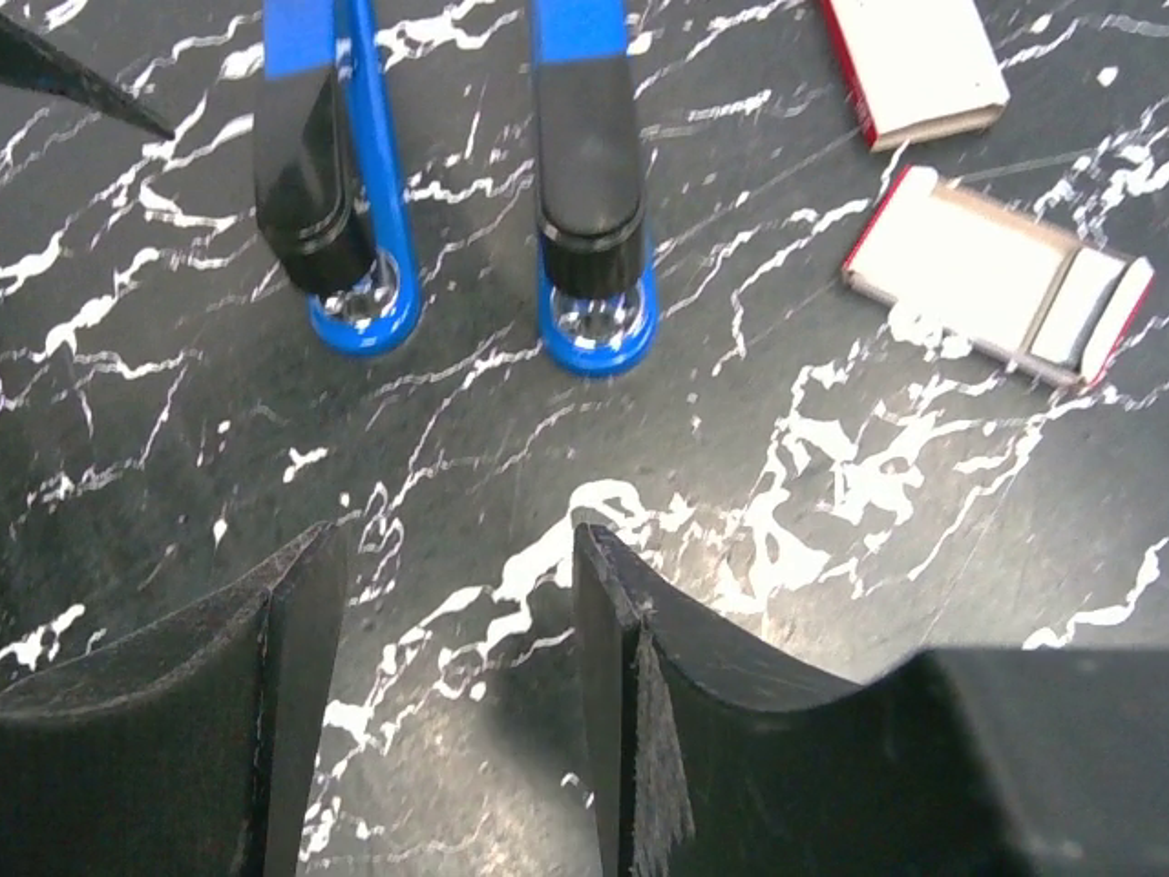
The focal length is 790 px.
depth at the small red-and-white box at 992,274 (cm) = 23.2
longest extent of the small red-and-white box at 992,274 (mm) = 74
